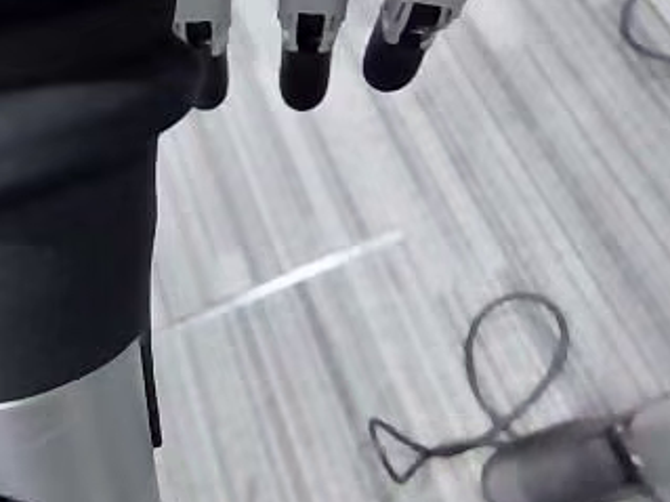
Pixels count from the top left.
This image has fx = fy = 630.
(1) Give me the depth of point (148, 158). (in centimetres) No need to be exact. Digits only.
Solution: 6
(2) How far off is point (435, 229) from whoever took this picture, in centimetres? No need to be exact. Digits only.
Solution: 70
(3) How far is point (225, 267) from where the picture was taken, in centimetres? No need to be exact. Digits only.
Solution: 71
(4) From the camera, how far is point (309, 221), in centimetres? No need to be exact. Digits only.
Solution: 72
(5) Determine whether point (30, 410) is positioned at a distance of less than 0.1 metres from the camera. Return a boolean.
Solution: true
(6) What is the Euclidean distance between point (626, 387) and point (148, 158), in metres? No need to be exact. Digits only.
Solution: 0.63
